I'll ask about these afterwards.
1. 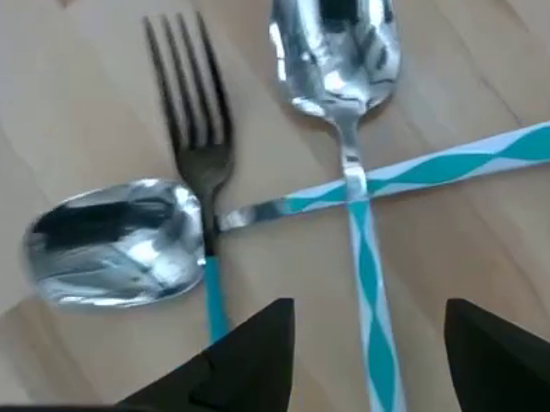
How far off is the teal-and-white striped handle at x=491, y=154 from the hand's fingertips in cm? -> around 7 cm
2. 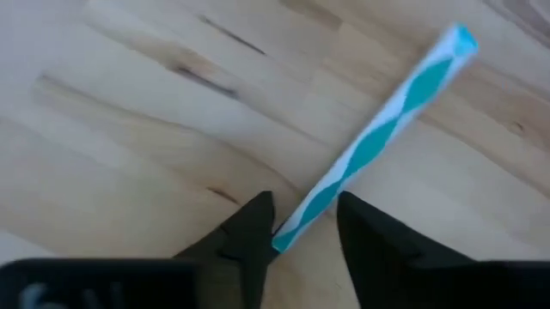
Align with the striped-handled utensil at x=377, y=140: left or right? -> right
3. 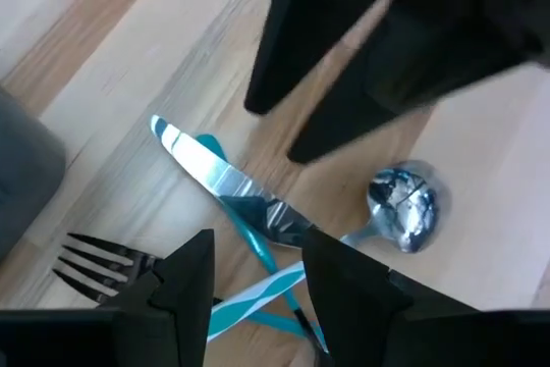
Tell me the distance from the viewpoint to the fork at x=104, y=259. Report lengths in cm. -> around 16 cm
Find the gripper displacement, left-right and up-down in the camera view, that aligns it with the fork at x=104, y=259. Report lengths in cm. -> left: 7 cm; down: 3 cm
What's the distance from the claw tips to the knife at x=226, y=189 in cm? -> around 6 cm
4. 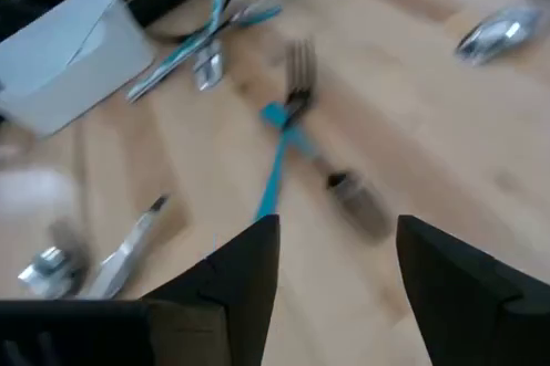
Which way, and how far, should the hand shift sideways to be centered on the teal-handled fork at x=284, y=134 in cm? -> left: 3 cm
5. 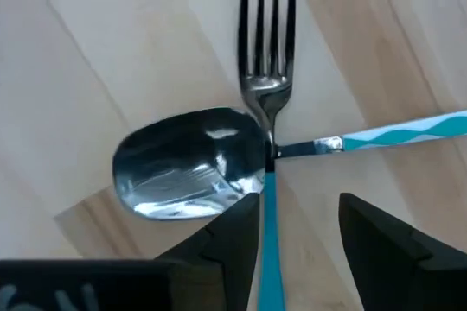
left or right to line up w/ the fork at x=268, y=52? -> left
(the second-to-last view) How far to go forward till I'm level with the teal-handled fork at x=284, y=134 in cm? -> around 20 cm
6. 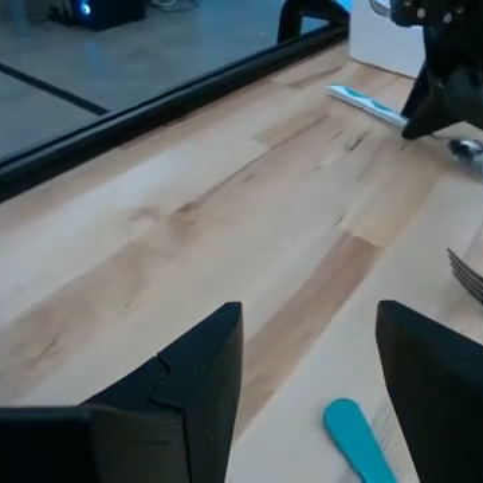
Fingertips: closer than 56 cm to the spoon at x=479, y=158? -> yes
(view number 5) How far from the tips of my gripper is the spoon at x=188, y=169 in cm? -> around 5 cm
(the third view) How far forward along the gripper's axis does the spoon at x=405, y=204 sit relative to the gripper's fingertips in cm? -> around 5 cm
